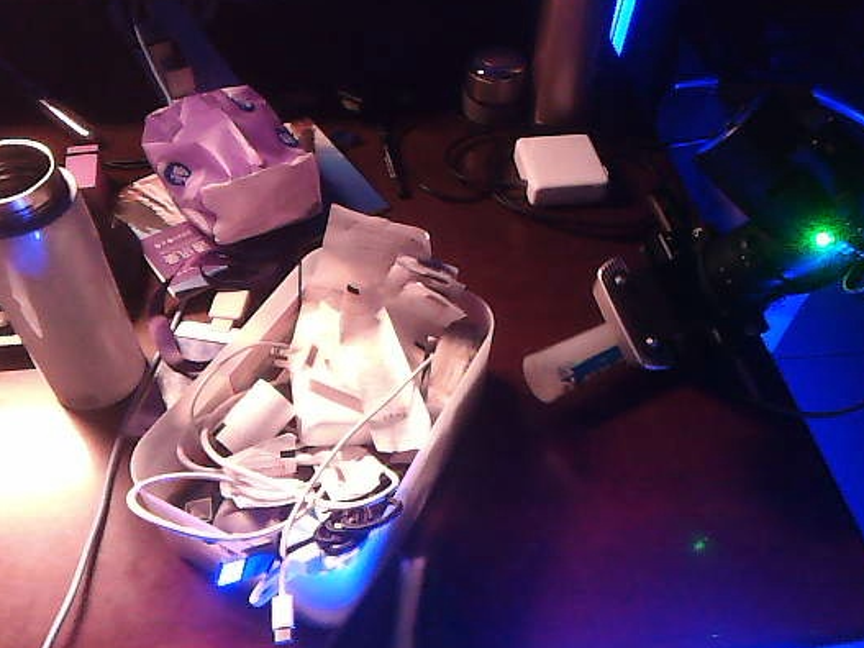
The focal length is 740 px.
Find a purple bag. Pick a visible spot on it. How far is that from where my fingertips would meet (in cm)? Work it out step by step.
Where the fingertips would meet: at (409, 568), depth ≈ 9.5 cm
Purple bag: at (233, 168), depth ≈ 60.3 cm
Ahead = object depth - fingertip depth = 60.3 - 9.5 = 50.8 cm
Right of the fingertips ≈ -19.2 cm
Down from the fingertips ≈ -12.0 cm
Distance = sqrt(ahead^2 + right^2 + down^2) = sqrt(50.8^2 + (-19.2)^2 + (-12.0)^2) = 55.6 cm
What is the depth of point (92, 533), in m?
0.479
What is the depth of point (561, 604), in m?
0.477
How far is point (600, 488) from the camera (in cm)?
53.3
